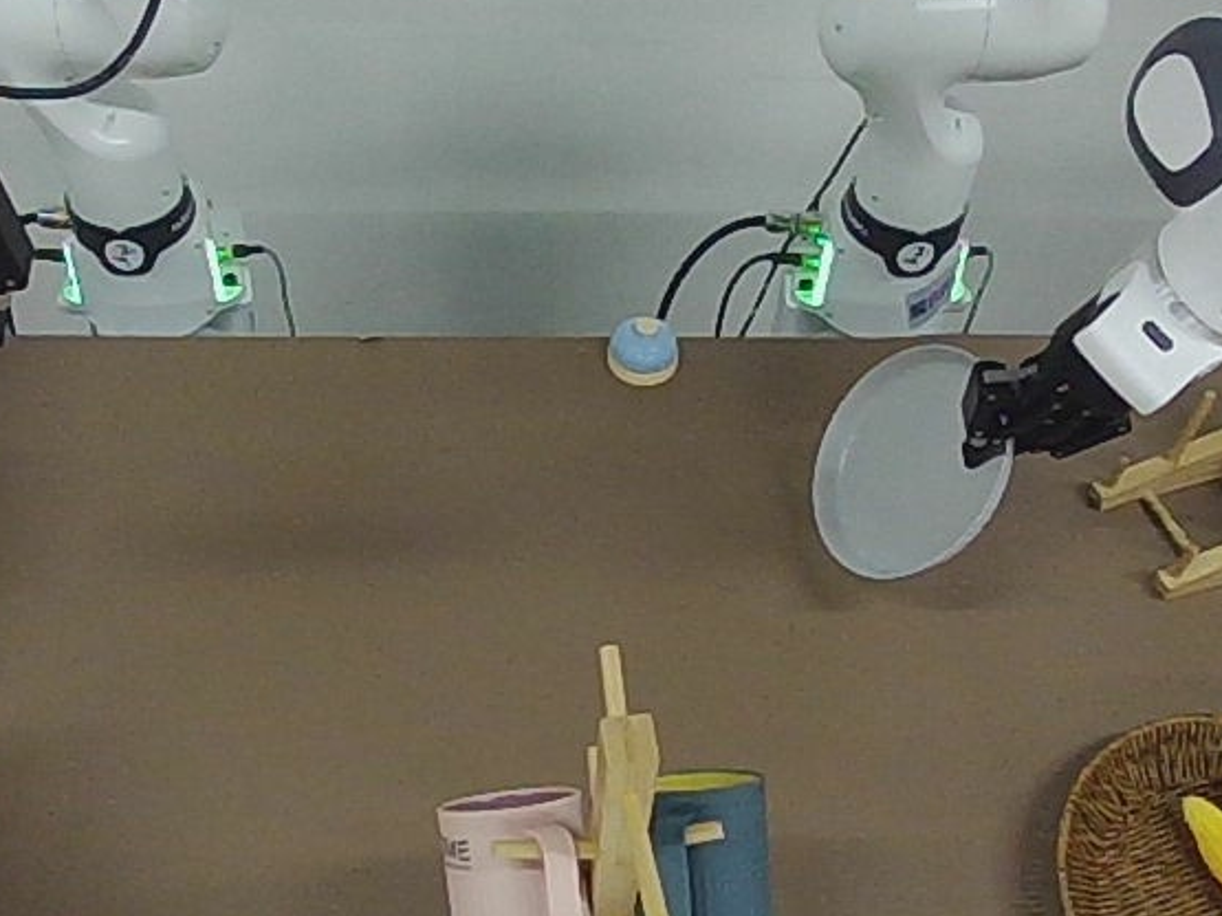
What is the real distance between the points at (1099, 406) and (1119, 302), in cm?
9.3
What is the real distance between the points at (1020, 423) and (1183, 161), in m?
0.213
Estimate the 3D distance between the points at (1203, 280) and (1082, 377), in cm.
10.4
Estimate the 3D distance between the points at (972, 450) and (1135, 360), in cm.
19.4
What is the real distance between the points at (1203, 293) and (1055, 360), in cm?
11.3
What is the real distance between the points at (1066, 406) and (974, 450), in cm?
7.8
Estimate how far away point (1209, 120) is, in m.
0.760
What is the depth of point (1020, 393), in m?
0.918
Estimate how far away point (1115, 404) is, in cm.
87.9
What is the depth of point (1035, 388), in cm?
91.0
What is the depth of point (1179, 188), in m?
0.784
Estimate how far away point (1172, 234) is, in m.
0.808
